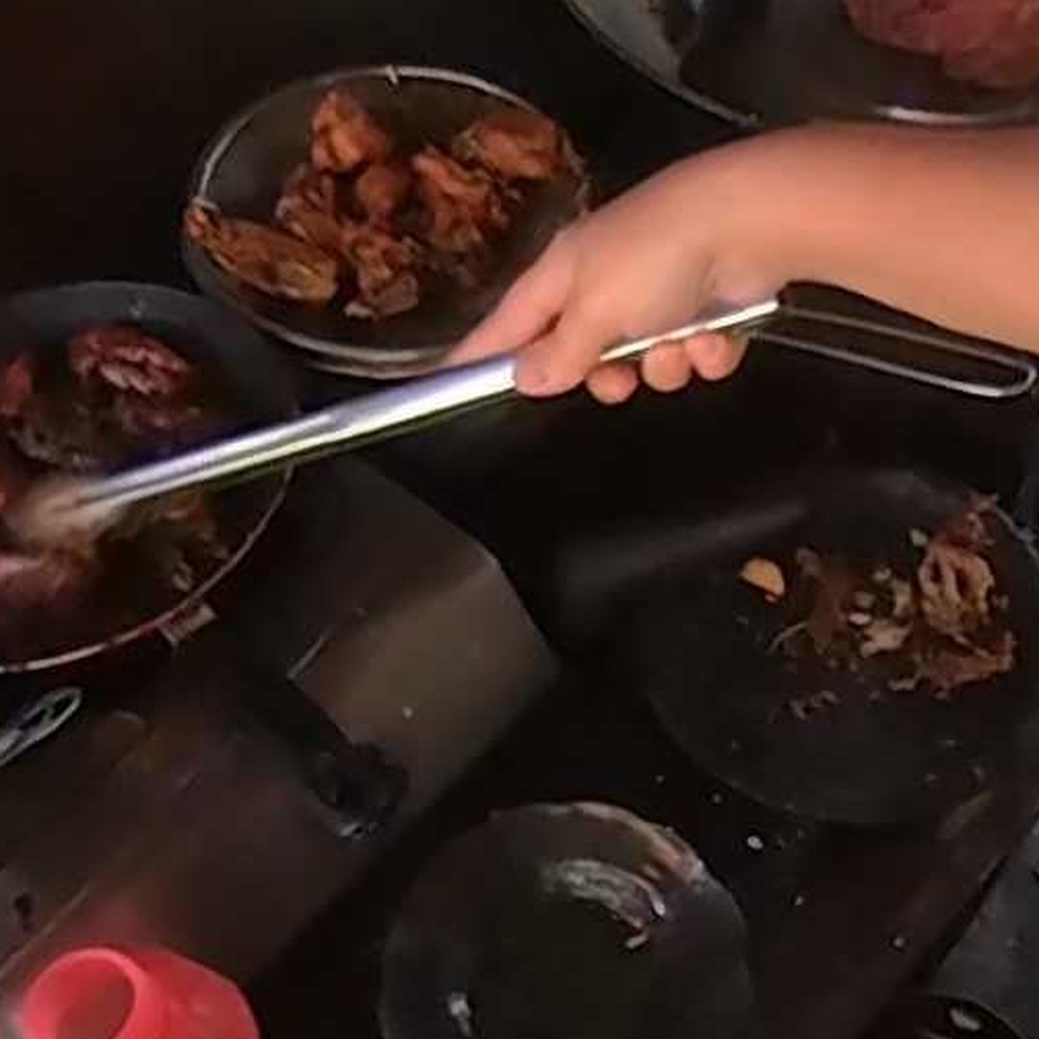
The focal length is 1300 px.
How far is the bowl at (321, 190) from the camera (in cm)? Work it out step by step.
Edge pixels: (185, 205), (587, 205)
Physical size ≈ 24.2 cm
Size in pixels = 587 − 185 = 402 px
Depth = focal length × physical size / size in pixels = 1300 × 24.2 / 402 = 78.3 cm
